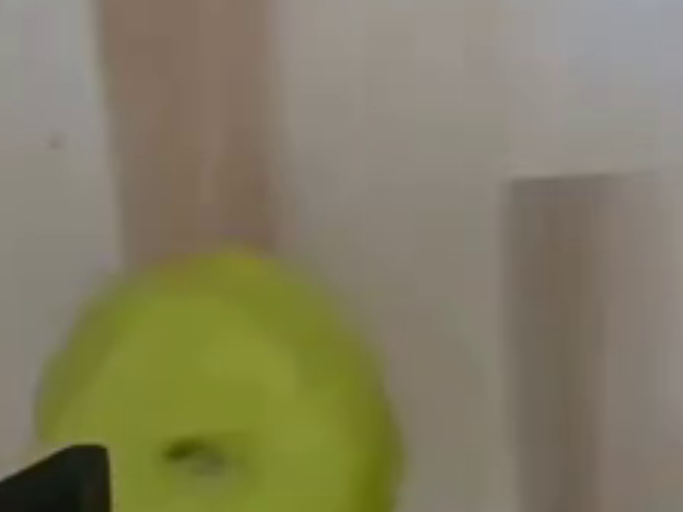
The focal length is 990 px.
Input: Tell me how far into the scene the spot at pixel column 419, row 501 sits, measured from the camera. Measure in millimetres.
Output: about 241 millimetres
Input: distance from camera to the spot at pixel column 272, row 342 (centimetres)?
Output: about 19.0 centimetres
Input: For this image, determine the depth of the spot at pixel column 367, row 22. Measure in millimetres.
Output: about 227 millimetres
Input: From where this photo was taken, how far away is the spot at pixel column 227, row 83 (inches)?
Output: about 9.0 inches
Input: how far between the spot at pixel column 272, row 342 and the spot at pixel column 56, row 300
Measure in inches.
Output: about 2.8 inches
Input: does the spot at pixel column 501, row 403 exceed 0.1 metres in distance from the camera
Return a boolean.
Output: true
